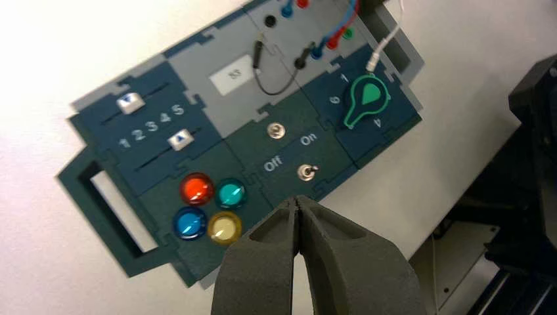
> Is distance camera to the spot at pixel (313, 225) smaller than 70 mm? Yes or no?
No
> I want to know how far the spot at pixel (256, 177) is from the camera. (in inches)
11.3 in
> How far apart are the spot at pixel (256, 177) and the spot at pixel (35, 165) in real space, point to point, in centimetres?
26.9 cm
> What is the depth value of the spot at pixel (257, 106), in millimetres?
295 mm
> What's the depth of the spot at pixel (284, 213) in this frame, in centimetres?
11.2 cm
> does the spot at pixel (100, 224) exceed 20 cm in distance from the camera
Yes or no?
Yes
